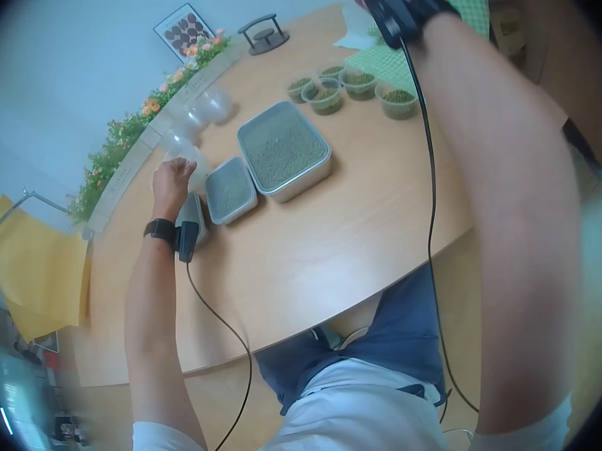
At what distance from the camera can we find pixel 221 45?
27.04 inches

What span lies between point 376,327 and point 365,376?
0.187 m

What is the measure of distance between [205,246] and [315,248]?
0.240 m

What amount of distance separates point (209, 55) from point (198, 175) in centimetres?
59.4

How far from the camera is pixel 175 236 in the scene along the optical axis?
0.349m

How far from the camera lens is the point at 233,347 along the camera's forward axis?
1.214ft

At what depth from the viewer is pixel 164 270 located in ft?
1.024

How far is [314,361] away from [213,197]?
0.452 meters

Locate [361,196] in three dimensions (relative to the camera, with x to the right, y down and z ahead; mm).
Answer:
(107, -52, 400)

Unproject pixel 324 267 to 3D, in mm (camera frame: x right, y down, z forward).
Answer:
(38, 67, 367)

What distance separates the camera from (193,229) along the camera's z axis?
365mm

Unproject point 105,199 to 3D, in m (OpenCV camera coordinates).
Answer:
(-0.764, -0.094, 0.663)

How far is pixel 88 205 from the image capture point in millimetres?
597

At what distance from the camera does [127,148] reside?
641mm

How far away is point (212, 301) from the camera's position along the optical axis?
409mm

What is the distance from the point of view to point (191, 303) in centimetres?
40.9
